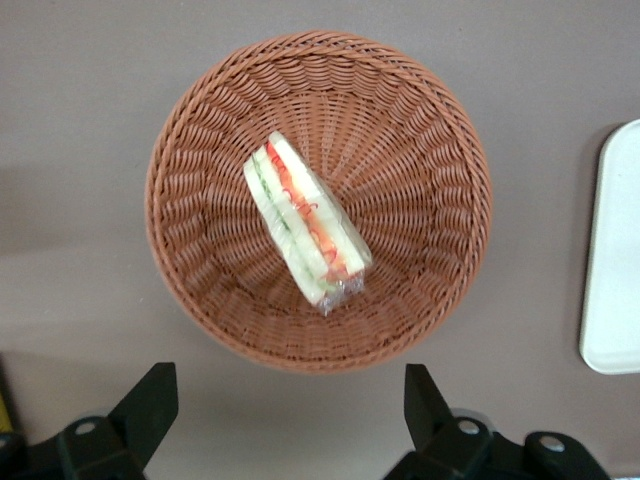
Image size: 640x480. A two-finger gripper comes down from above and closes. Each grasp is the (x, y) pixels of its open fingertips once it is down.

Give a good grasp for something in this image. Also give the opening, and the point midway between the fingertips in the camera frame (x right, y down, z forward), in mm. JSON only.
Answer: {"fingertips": [[284, 279], [367, 224]], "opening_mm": 75, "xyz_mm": [2, 5, 287]}

